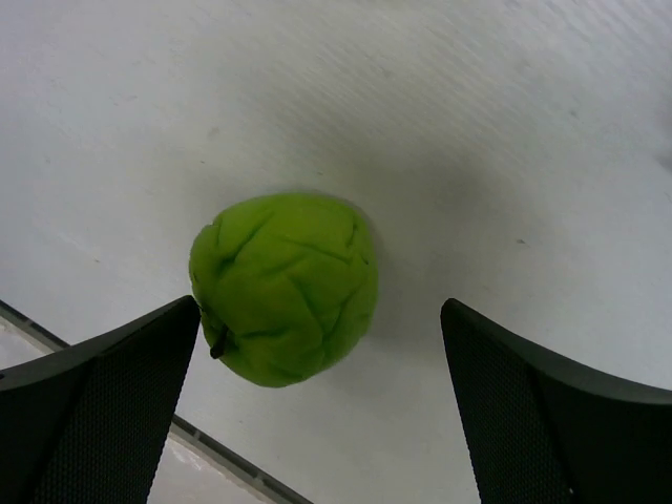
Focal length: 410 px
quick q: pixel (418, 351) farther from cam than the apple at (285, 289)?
yes
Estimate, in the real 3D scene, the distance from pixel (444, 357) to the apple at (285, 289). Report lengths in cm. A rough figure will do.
roughly 10 cm
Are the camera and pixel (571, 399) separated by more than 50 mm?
yes
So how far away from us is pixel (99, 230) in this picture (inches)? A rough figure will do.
roughly 9 in
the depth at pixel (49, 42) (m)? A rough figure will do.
roughly 0.17 m
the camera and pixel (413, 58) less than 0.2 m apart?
yes
